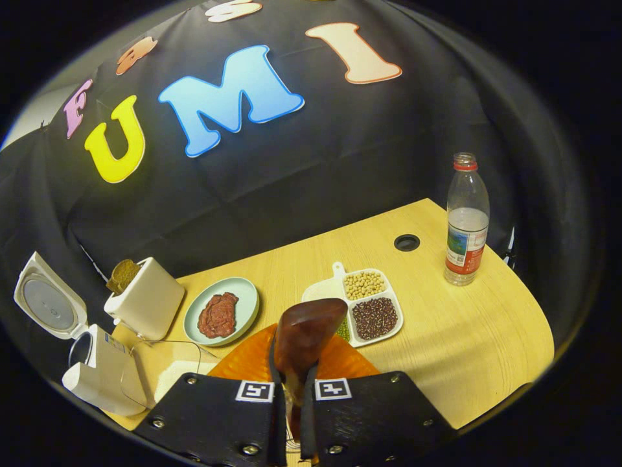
Operator: Estimate the extra distance from the camera to the white toaster at pixel (147, 305) compared with the dark wooden spoon at pixel (305, 334).
(A) 20.2 cm (B) 28.7 cm
Robot: B
Operator: how much further is the spot at (409, 340) than the spot at (255, 367) from the cam
(A) 15.2 cm (B) 38.1 cm (C) 24.1 cm (D) 60.4 cm
Robot: A
Operator: If you measured from the camera, would the spot at (300, 287) or the spot at (360, 378) be closer?
(A) the spot at (300, 287) (B) the spot at (360, 378)
Robot: B
